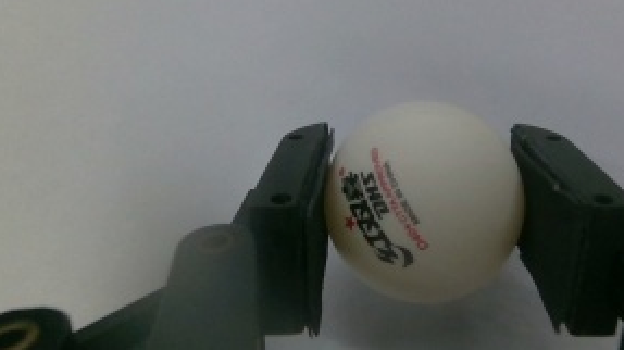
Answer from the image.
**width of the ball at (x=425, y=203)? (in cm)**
Somewhere near 3.3 cm.

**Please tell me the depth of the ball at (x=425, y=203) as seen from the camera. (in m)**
Approximately 0.068 m.

